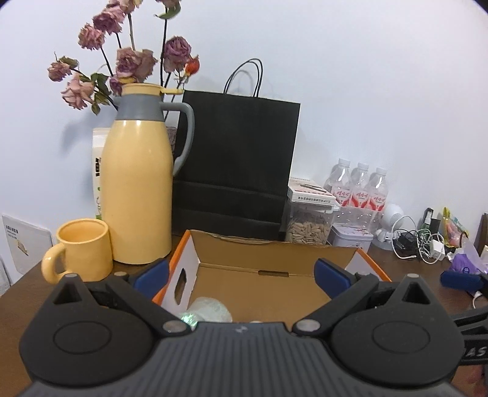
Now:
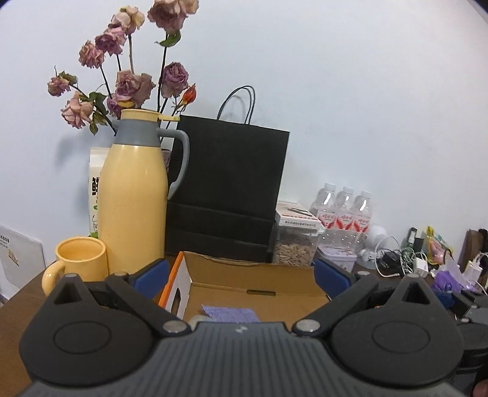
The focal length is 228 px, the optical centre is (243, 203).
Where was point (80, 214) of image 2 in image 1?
[86, 199]
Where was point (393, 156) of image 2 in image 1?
[408, 132]
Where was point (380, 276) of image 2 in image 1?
[396, 258]
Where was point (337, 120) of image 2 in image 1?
[349, 94]
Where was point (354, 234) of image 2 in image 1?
[370, 213]
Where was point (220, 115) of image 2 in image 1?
[227, 90]
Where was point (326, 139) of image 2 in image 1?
[339, 113]
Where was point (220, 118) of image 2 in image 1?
[226, 93]
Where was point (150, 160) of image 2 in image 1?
[154, 135]
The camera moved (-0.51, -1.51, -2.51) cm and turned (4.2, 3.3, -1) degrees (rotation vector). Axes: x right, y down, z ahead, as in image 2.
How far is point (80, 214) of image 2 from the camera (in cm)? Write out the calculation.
Same point in image 1: (86, 199)
Lens distortion: too large to triangulate
Depth by eye ≈ 60.1 cm
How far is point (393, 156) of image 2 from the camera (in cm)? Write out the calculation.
Same point in image 1: (408, 132)
Lens distortion: too large to triangulate
Depth by eye ≈ 61.4 cm
